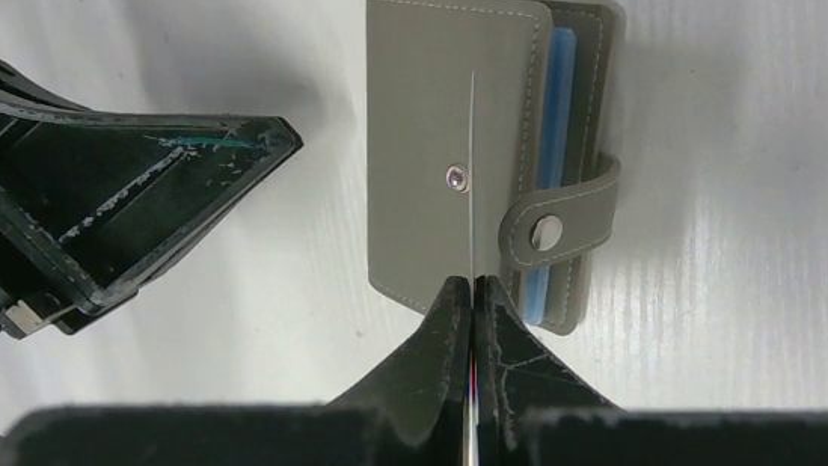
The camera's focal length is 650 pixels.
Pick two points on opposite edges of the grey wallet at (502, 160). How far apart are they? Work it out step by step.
Physical span ≈ 8.2 cm
Edge pixels: (368, 160), (616, 160)
Span in pixels = 616 − 368 = 248 px
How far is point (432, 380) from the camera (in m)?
0.086
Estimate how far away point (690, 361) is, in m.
0.200
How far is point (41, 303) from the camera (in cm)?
19.7
